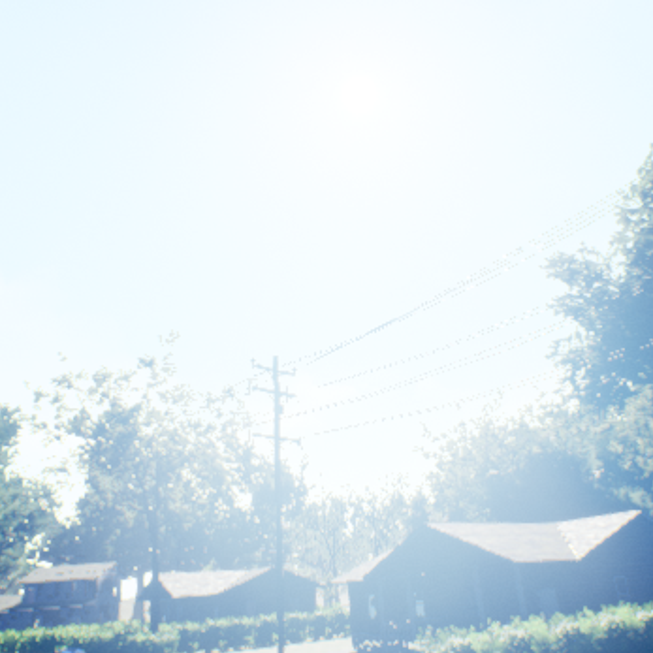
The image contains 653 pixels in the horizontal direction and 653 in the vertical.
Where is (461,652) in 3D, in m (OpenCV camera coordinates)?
(4.15, 9.85, 18.18)

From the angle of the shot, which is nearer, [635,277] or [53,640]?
[635,277]

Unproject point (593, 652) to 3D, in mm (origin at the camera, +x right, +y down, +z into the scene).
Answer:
(9663, 11715, 21412)

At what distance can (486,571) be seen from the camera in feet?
111

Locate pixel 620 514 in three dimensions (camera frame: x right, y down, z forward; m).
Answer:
(16.28, 10.41, 32.71)

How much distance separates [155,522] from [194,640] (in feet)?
33.1

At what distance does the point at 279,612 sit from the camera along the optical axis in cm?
1933

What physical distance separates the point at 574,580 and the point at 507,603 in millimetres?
4657

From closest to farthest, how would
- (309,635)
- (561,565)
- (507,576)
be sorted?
(561,565), (507,576), (309,635)

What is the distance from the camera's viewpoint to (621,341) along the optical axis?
50070 millimetres

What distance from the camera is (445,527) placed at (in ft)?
99.9

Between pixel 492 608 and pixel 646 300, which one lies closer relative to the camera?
pixel 492 608

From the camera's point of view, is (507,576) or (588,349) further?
(588,349)

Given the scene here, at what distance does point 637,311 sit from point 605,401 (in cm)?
847

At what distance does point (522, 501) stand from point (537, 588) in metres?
33.7

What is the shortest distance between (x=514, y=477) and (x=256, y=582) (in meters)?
28.9

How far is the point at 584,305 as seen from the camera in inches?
2006

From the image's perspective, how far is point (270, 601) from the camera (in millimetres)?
62171

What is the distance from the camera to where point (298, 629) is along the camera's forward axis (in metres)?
54.9

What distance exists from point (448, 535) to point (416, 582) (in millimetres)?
10846

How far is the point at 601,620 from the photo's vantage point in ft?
73.2

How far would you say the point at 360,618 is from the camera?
4249 cm

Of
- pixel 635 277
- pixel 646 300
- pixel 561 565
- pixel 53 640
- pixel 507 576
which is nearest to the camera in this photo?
pixel 561 565
